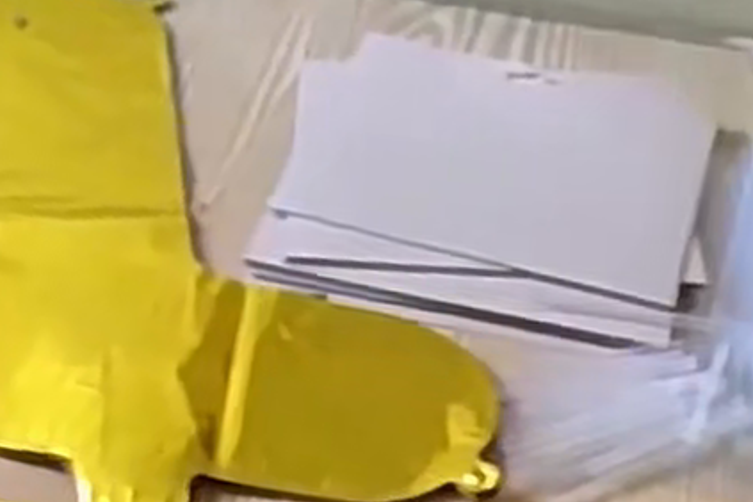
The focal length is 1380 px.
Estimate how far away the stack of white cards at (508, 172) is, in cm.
67.5
